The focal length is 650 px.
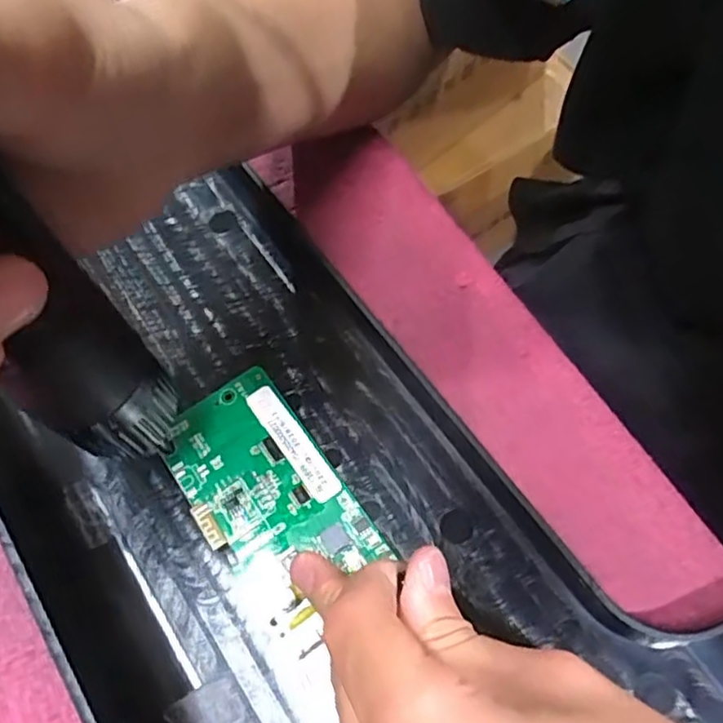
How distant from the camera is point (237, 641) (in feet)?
0.70

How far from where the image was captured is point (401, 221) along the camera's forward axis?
0.922ft

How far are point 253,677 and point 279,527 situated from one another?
4.7 centimetres

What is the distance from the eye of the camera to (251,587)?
21.9 cm

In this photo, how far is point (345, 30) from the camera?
240mm

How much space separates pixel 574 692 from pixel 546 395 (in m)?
0.12

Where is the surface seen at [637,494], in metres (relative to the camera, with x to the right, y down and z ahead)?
(0.098, 0.047, 0.230)

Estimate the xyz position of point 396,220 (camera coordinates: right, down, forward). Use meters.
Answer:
(0.015, -0.061, 0.282)

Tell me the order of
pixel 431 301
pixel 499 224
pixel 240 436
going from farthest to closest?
pixel 499 224 > pixel 431 301 > pixel 240 436

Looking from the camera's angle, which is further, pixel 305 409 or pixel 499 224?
pixel 499 224

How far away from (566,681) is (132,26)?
0.17 m

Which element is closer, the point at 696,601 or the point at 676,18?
the point at 696,601

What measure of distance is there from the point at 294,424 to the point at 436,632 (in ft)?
0.31

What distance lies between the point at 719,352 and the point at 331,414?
23.7 cm

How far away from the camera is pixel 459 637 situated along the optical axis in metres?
0.17

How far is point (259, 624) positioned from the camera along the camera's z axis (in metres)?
0.21

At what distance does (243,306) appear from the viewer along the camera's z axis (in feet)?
0.88

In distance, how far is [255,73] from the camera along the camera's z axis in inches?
7.39

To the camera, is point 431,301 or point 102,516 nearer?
point 102,516

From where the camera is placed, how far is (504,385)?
0.820 ft

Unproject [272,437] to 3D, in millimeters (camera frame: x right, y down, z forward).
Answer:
(-32, 28, 237)

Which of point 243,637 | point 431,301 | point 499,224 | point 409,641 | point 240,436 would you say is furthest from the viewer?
point 499,224

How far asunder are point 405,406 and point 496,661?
100mm
